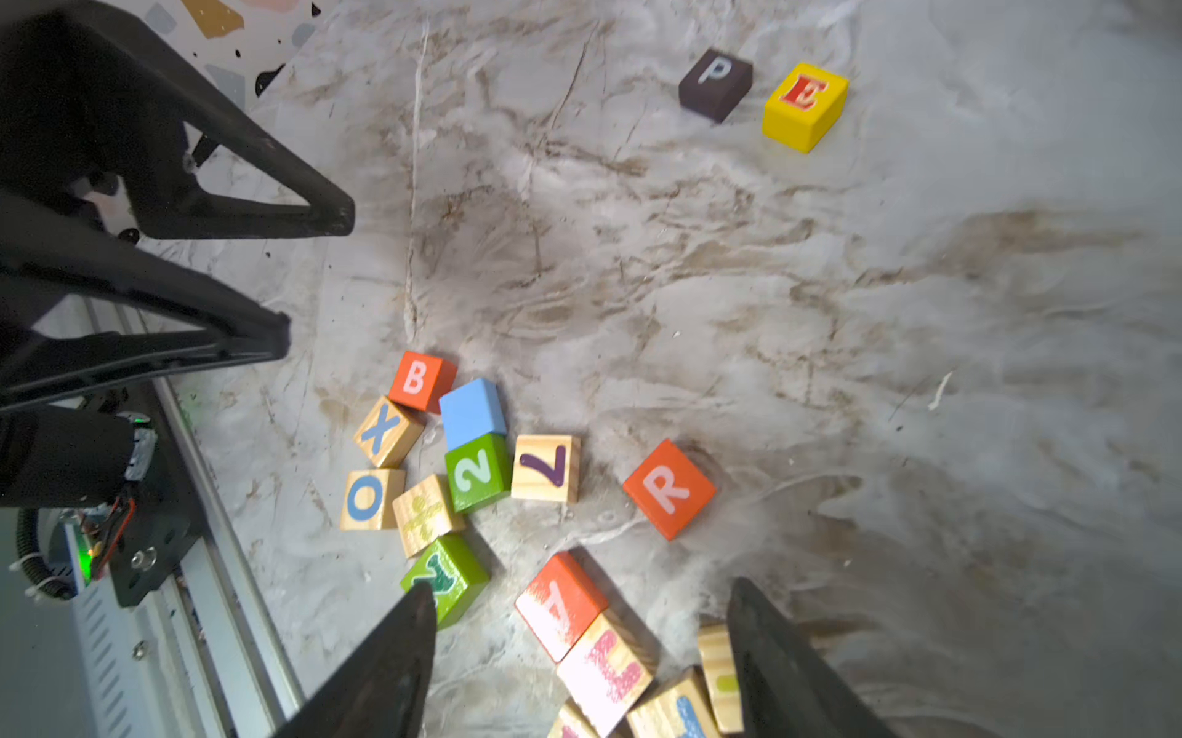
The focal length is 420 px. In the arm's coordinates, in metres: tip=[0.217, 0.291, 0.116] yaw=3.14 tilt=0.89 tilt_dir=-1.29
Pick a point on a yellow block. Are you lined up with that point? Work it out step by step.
Yellow block: pixel (711, 636)
Going straight down, the gripper lands at: (657, 574)
Gap right in the image ≈ 0.022 m
Gap up in the image ≈ -0.019 m
Image right, in the arm's axes = (cos(yaw), sin(yaw)) = (cos(3.14), sin(3.14)) = (-1.000, 0.002)
Image up, in the arm's axes = (-sin(yaw), cos(yaw)) = (-0.002, -1.000)
Move = gap right × image right + gap up × image up = 0.022 × (-1.000, 0.002) + (-0.019) × (-0.002, -1.000) = (-0.022, 0.019) m
New position = tip + move = (0.217, 0.291) + (-0.022, 0.019) = (0.195, 0.310) m
Length of the move = √((-0.022)² + 0.019²) = 0.029 m
Lined up (within 0.02 m)? 0.029 ≥ 0.02, so no
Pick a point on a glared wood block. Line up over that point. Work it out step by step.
Glared wood block: pixel (548, 454)
Going straight down, the gripper lands at: (657, 574)
Gap right in the image ≈ -0.047 m
Gap up in the image ≈ 0.049 m
Image right, in the arm's axes = (cos(yaw), sin(yaw)) = (cos(3.14), sin(3.14)) = (-1.000, 0.002)
Image up, in the arm's axes = (-sin(yaw), cos(yaw)) = (-0.002, -1.000)
Move = gap right × image right + gap up × image up = -0.047 × (-1.000, 0.002) + 0.049 × (-0.002, -1.000) = (0.047, -0.049) m
New position = tip + move = (0.217, 0.291) + (0.047, -0.049) = (0.264, 0.242) m
Length of the move = √(0.047² + (-0.049)²) = 0.068 m
Lined up already (within 0.02 m)? 0.068 ≥ 0.02, so no
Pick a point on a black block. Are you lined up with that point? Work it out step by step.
Black block: pixel (716, 83)
Going straight down, the gripper lands at: (657, 574)
Gap right in the image ≈ 0.053 m
Gap up in the image ≈ 0.237 m
Image right, in the arm's axes = (cos(yaw), sin(yaw)) = (cos(3.14), sin(3.14)) = (-1.000, 0.002)
Image up, in the arm's axes = (-sin(yaw), cos(yaw)) = (-0.002, -1.000)
Move = gap right × image right + gap up × image up = 0.053 × (-1.000, 0.002) + 0.237 × (-0.002, -1.000) = (-0.053, -0.237) m
New position = tip + move = (0.217, 0.291) + (-0.053, -0.237) = (0.164, 0.054) m
Length of the move = √((-0.053)² + (-0.237)²) = 0.243 m
Lined up (within 0.02 m)? 0.243 ≥ 0.02, so no
